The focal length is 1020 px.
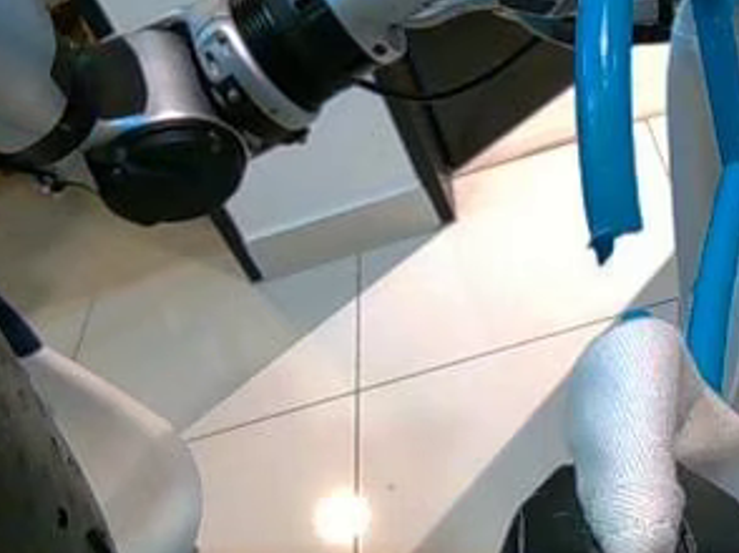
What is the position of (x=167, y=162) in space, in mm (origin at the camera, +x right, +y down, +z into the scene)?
(-82, -47, 449)

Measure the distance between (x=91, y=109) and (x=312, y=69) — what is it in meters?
0.09

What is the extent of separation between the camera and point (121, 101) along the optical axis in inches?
17.39

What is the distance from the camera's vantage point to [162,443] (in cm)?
100.1

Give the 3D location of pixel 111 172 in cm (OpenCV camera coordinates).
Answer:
(-10.5, -4.2, 45.0)

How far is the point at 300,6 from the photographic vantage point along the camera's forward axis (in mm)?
439

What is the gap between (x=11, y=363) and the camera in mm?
314

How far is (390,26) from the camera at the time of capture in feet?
1.42

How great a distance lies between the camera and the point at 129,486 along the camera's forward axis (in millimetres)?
975

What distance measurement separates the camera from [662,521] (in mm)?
78

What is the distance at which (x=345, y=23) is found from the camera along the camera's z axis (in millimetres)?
435

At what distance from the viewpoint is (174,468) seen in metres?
0.99

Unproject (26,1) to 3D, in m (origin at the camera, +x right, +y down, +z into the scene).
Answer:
(-0.124, -0.100, 0.410)

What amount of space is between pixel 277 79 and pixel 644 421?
0.38m

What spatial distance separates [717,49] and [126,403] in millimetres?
912

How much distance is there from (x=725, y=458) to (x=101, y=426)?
0.94 meters
